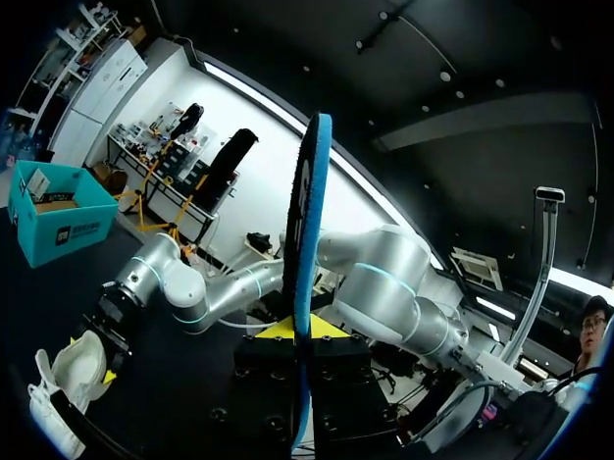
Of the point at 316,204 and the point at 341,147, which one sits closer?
the point at 316,204

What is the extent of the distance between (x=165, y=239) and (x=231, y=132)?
3.03 metres

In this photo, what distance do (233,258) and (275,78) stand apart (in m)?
2.91

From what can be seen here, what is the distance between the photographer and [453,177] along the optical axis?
257.9 cm

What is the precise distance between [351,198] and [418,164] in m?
1.35

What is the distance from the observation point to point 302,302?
0.09 m

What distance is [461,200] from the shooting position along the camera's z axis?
2.83 meters

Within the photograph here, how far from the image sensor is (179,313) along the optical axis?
364 millimetres

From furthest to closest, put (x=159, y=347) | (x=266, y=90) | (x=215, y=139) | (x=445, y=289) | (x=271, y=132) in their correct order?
(x=445, y=289)
(x=271, y=132)
(x=215, y=139)
(x=266, y=90)
(x=159, y=347)

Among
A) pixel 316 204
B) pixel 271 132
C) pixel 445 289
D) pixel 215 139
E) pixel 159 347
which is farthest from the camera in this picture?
pixel 445 289

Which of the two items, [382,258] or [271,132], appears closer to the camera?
[382,258]

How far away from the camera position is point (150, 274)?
0.34 meters

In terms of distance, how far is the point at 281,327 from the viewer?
96 mm

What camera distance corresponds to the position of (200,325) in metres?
0.41

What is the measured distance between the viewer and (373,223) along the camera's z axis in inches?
146.50

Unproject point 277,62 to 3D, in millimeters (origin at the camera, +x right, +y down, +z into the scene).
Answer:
(-467, -2717, 2510)

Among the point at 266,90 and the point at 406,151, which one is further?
the point at 406,151

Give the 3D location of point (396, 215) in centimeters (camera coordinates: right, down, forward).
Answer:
(159.3, -26.9, 343.8)

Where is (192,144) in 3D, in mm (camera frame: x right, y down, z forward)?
(-1769, -1346, 2681)

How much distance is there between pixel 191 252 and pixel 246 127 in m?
2.12

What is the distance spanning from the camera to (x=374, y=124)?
9.592 ft

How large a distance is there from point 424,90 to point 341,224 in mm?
2490

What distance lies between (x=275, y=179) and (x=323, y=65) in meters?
1.97
